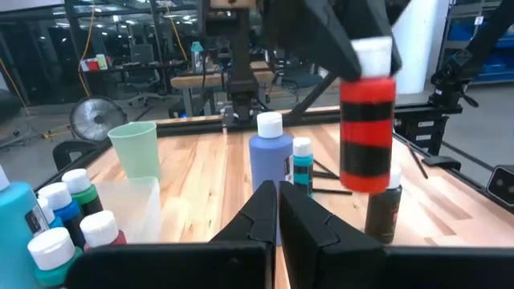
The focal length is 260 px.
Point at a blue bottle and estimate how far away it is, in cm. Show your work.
Location: (271, 143)
Endpoints: (249, 152), (293, 149)
Apparent size = sqrt((293 - 249)**2 + (152 - 149)**2) = 44 px
Real size ~ 4.6 cm
Distance = focal length * real size / apparent size = 260 * 4.6 / 44 = 27.2 cm
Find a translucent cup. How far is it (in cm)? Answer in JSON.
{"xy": [132, 136], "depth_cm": 43.6}
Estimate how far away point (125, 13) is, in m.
3.883
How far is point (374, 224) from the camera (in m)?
0.310
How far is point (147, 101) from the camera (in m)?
4.360
